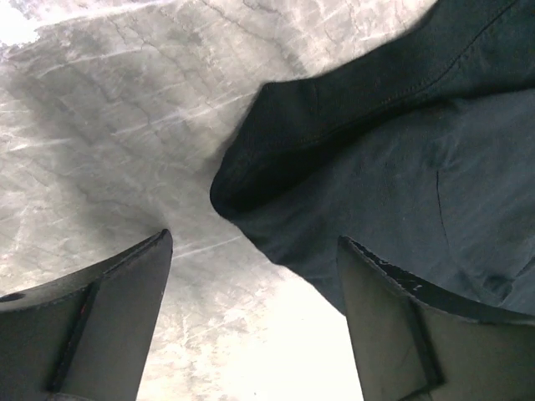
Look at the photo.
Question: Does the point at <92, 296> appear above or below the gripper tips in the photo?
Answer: The point at <92, 296> appears below the gripper tips in the photo.

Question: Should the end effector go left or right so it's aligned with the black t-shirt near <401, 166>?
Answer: Going by the photo, right.

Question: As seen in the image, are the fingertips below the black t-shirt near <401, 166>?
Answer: Yes.

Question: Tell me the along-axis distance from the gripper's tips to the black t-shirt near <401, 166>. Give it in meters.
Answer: Still 0.042m.

